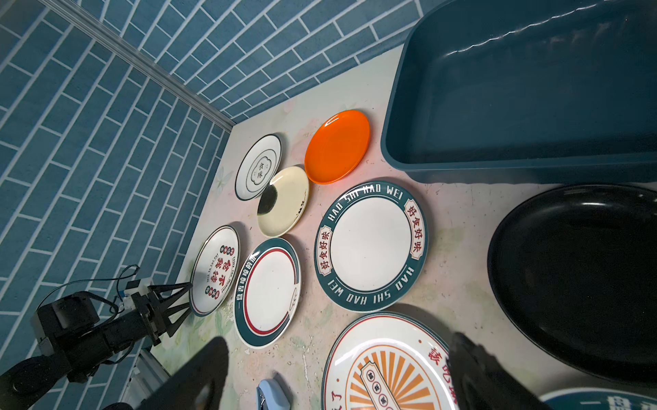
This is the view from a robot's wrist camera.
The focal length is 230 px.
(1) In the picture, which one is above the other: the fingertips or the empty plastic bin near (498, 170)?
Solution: the empty plastic bin near (498, 170)
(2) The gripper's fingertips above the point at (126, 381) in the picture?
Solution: yes
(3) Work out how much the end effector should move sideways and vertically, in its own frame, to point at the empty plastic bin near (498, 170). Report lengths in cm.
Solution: 15.9 cm right, 2.4 cm up
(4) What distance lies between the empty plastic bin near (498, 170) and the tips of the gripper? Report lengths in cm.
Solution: 22.0 cm
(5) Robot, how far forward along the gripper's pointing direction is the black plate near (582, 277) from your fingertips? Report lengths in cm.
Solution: 9.4 cm
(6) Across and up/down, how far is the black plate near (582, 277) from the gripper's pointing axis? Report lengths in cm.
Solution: 22.2 cm right, 5.0 cm down
